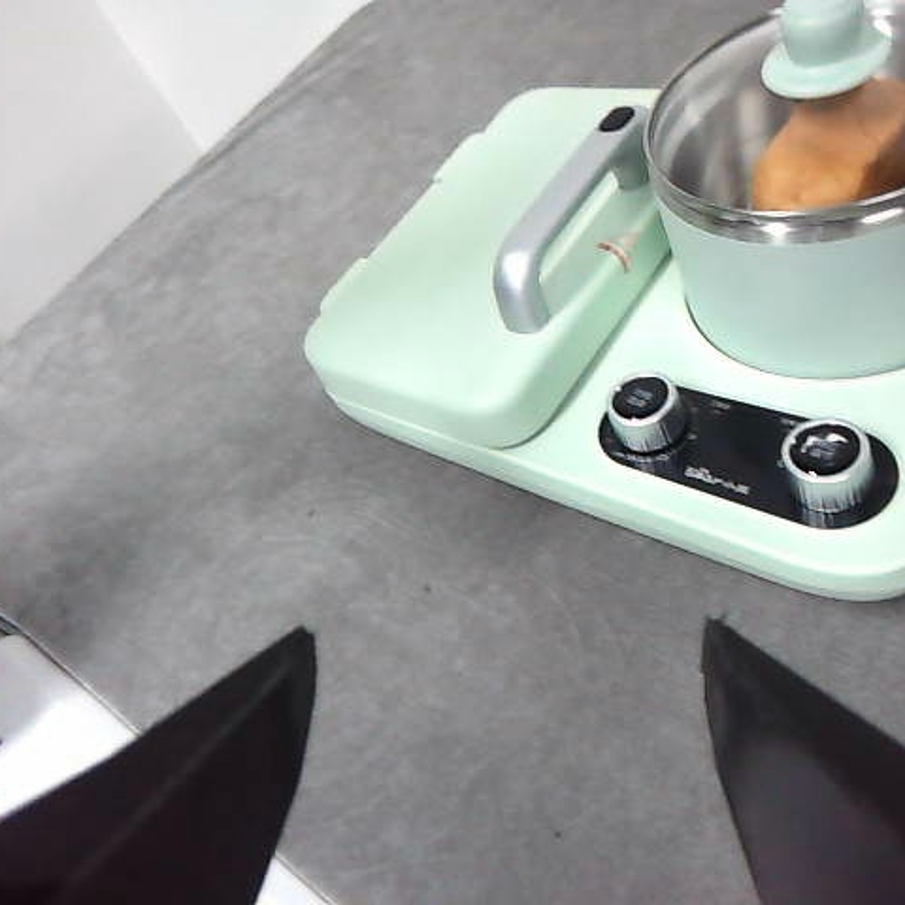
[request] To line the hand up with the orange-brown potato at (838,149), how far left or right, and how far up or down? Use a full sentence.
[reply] In the wrist camera view, aligning the jaws with the orange-brown potato at (838,149) takes a move of 13.6 cm right and 6.0 cm up.
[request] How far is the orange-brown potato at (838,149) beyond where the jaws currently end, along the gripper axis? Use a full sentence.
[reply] The forward distance from the fingertips along the gripper's pointing direction to the orange-brown potato at (838,149) is 26.5 cm.
